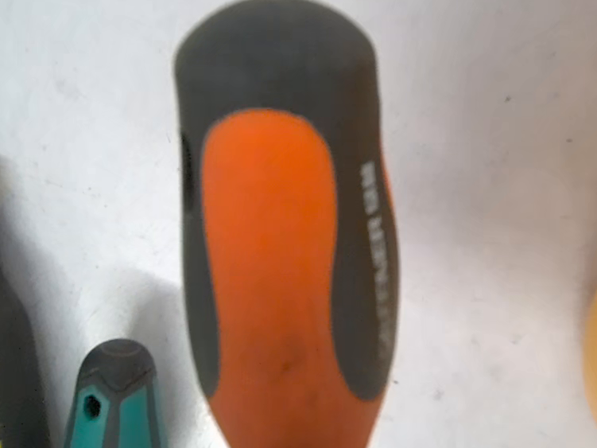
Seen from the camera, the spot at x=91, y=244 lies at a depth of 16.3 centimetres.
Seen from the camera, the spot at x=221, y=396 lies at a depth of 7.2 centimetres.
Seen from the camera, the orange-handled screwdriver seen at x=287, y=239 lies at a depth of 6.3 centimetres.
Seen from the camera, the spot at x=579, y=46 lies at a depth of 14.0 centimetres.
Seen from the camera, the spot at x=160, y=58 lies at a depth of 15.1 centimetres.
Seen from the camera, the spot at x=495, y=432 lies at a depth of 16.1 centimetres.
